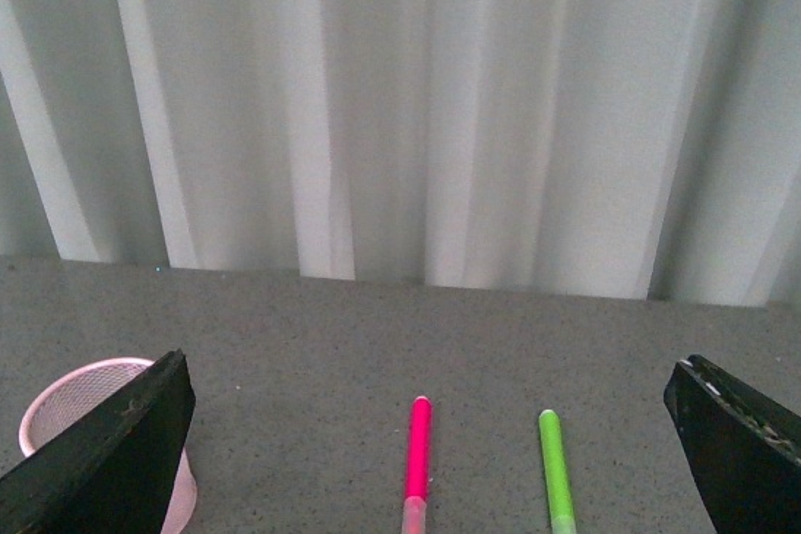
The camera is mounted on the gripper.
1. How far does the arm still need to advance before the fingertips are even with the pink pen (cm)?
About 23.5 centimetres
2. How far does the arm still need to advance before the fingertips are even with the green marker (cm)?
About 21.5 centimetres
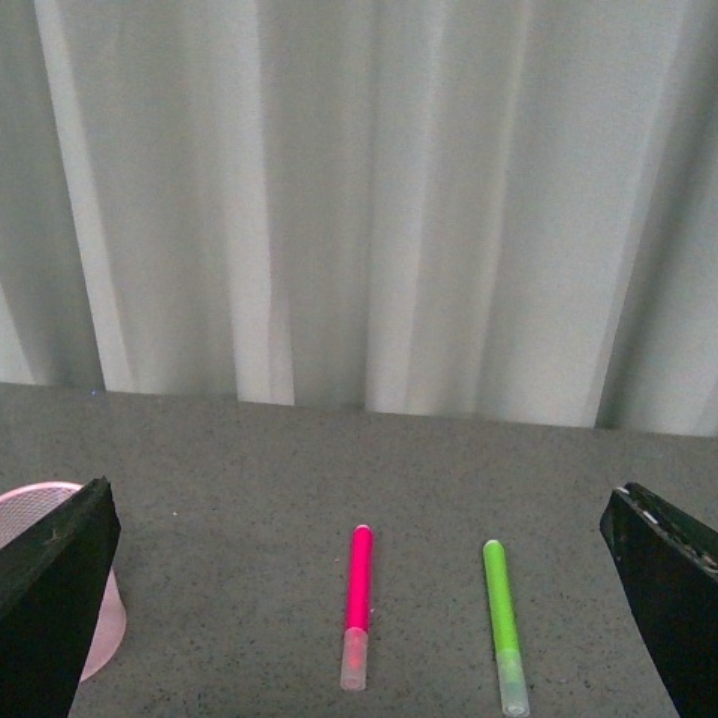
3. How far does the arm still need to advance before the fingertips are even with the green marker (cm)?
About 13.4 centimetres
4. How far does the arm still need to advance before the fingertips are even with the pink pen (cm)?
About 23.3 centimetres
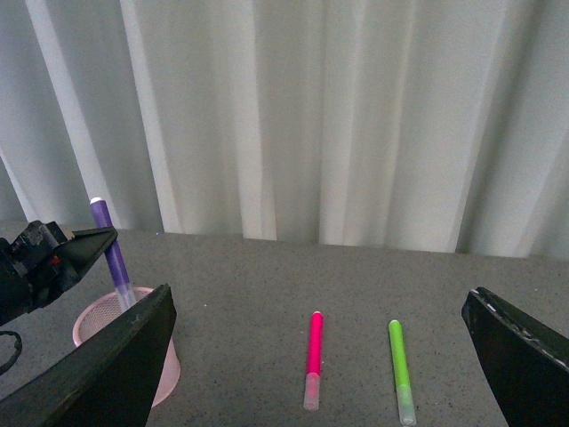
5. How far does the arm still need to advance before the fingertips are even with the green marker (cm)?
About 13.9 centimetres
6. How far does the arm still need to advance before the fingertips are even with the pink pen seen at <316, 322> (cm)?
About 25.3 centimetres
